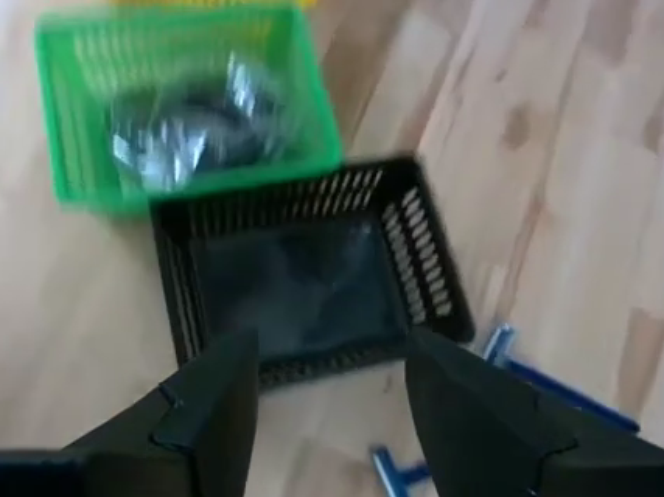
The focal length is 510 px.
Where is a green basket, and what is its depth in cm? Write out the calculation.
Pixel: (115, 48)
Edge pixels: (45, 119), (323, 85)
Apparent span = sqrt((323 - 45)^2 + (119 - 85)^2) = 280 px
Physical span ≈ 15.1 cm
Distance = focal length * physical span / apparent span = 510 * 15.1 / 280 = 27.5 cm
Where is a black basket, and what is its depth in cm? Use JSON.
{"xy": [305, 261], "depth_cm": 31.9}
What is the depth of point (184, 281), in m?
0.291
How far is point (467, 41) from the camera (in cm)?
38.7
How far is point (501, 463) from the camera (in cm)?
6.8
